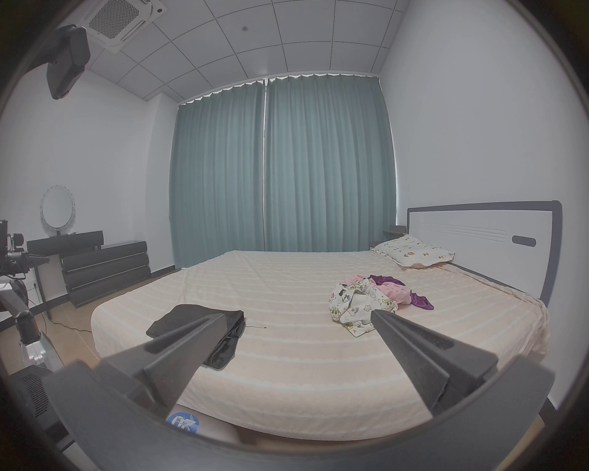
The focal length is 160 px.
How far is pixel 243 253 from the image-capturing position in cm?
166.3

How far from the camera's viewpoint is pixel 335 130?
5.788 feet

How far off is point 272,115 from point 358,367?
8.209 feet

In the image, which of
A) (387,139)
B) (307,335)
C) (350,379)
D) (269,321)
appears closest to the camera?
(350,379)

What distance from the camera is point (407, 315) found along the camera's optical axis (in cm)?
47.0

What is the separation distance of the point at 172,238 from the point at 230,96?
2.437 meters

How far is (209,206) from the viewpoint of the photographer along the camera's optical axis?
2.098 m

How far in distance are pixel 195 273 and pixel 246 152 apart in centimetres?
167.4

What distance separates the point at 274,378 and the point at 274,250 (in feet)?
5.813

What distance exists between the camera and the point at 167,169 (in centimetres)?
202.1

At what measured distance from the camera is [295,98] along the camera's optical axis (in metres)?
1.764

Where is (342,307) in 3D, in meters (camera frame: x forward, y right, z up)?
(0.485, 0.160, -0.235)

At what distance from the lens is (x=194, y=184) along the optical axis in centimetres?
208.3

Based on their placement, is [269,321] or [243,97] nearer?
[269,321]

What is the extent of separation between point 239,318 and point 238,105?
267.2 cm

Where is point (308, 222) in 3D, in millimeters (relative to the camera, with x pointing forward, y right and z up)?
(1955, 184, 163)

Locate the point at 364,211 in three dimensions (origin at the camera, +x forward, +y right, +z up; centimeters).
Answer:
(187.0, 88.1, 30.2)

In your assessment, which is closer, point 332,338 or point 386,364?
point 386,364

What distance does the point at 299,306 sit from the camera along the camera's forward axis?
0.613 metres

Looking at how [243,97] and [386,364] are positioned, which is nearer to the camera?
[386,364]

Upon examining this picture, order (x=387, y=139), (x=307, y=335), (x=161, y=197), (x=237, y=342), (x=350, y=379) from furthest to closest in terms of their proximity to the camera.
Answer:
(x=161, y=197), (x=387, y=139), (x=307, y=335), (x=237, y=342), (x=350, y=379)

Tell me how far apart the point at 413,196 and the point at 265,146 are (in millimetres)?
1856

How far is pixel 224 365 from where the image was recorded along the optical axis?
0.304 m
